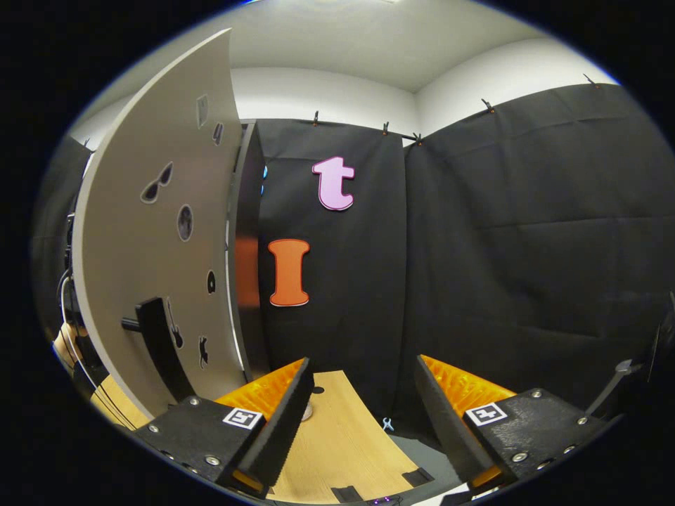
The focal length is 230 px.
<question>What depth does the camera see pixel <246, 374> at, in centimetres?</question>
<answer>Approximately 39.8 cm.</answer>
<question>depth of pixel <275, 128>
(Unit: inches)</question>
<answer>Approximately 30.8 in.</answer>
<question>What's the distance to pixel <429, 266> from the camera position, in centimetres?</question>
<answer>Approximately 81.8 cm.</answer>
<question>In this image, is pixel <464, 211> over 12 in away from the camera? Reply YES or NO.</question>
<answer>YES.</answer>
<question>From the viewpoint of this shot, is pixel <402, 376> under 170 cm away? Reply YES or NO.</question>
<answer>YES.</answer>
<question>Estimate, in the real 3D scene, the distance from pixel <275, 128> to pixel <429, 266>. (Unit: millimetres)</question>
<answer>Approximately 908 mm.</answer>
